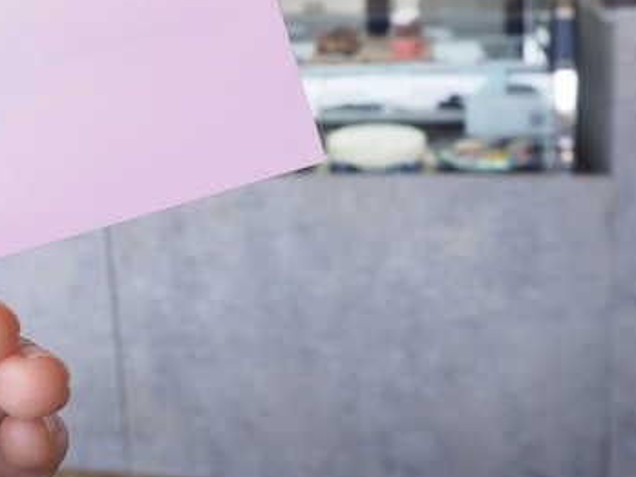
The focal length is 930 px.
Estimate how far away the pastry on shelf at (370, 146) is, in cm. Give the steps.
Opposite edges: (325, 146), (427, 146)
Real size ≈ 24.2 cm
Apparent size = 427 - 325 = 102 px
Depth = focal length * real size / apparent size = 930 * 24.2 / 102 = 220.6 cm
